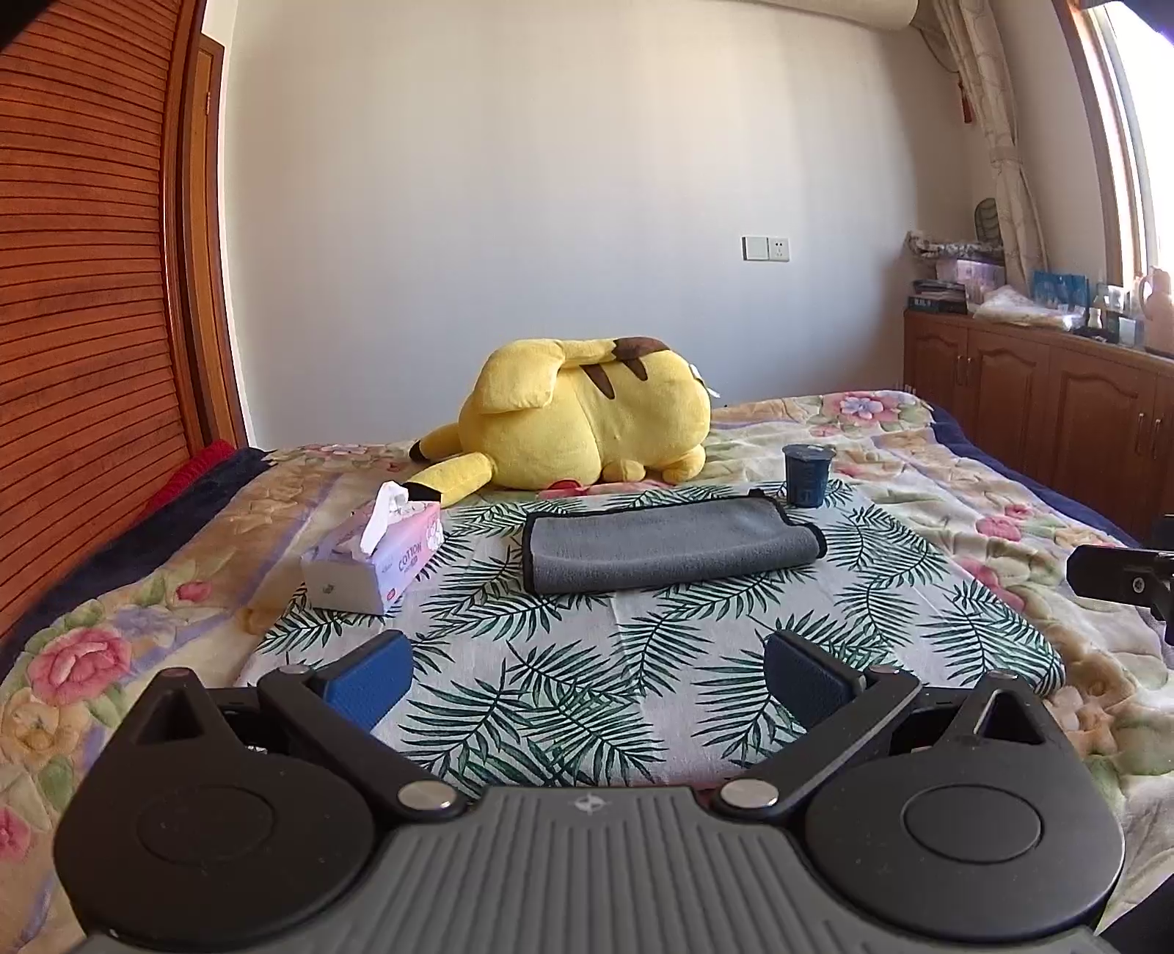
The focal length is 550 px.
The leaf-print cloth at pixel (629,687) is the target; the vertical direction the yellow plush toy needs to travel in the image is down.
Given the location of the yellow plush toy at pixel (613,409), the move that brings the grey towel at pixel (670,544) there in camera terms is 4.5cm left, 17.7cm up and 25.0cm forward.
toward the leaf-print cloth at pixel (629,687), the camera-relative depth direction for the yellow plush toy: closer
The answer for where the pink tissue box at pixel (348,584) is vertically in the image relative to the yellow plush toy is down.
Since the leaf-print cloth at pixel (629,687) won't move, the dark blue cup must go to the left in the image to meet it.
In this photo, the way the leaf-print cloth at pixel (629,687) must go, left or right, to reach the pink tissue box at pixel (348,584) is left.
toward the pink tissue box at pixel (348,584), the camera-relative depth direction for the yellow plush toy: closer
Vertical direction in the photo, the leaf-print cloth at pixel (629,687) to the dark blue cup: up.
